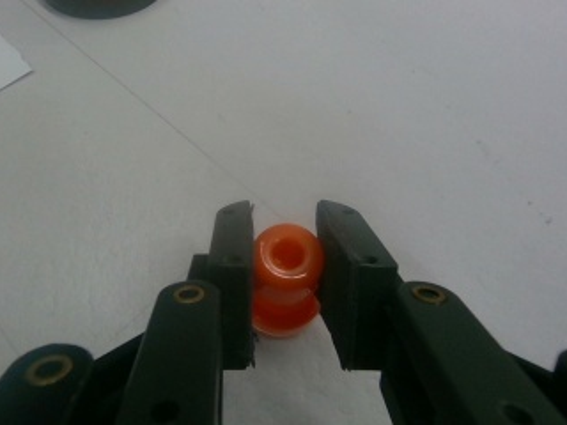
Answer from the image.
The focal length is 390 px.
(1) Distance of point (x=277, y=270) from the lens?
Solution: Estimated at 0.092 m.
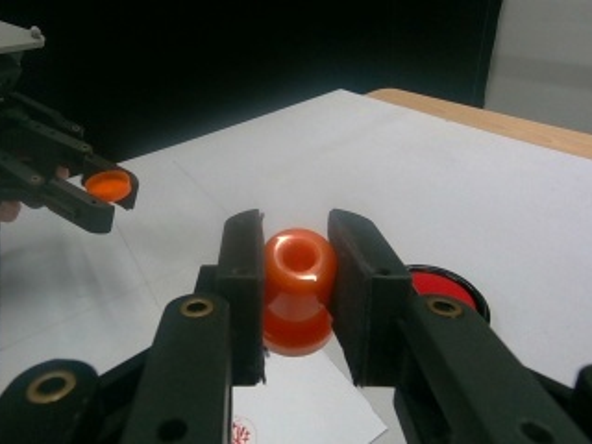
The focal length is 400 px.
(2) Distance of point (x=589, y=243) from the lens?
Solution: Estimated at 0.294 m.
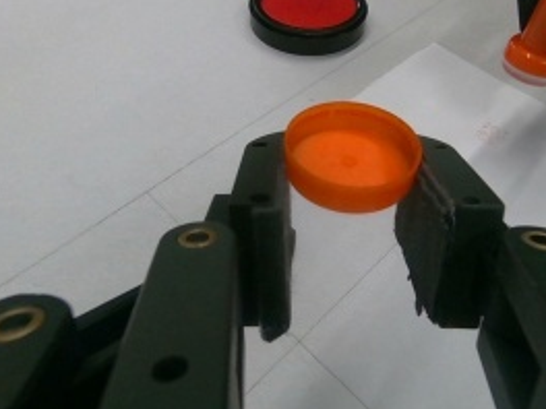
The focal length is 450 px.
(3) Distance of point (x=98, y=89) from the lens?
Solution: Estimated at 0.234 m.
